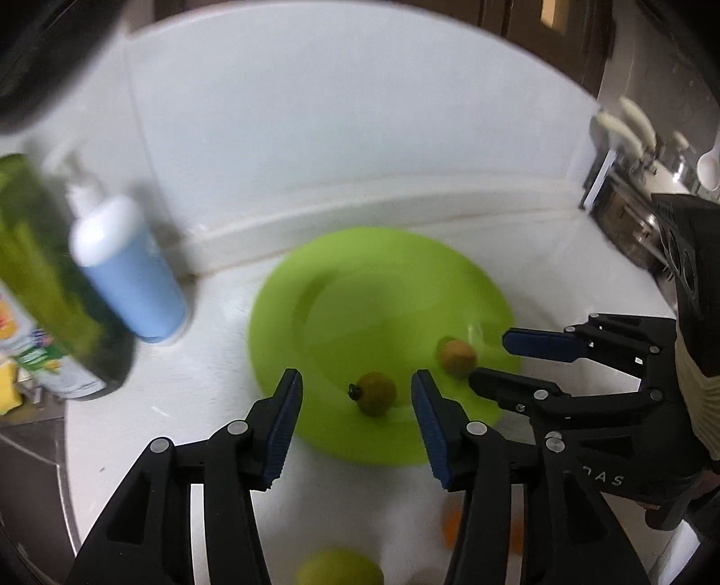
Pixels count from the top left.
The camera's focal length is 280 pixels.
the point at [132, 204] depth estimate	13 centimeters.
the point at [452, 266] camera range	26 centimeters.
the point at [447, 417] camera depth	8 centimeters.
further back: the point at [297, 384] or the point at [386, 163]	The point at [386, 163].
